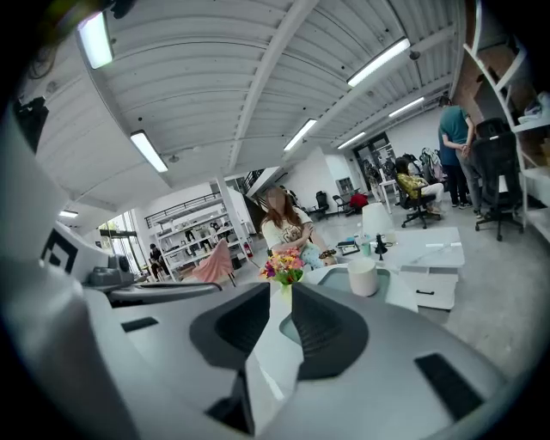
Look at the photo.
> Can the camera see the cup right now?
yes
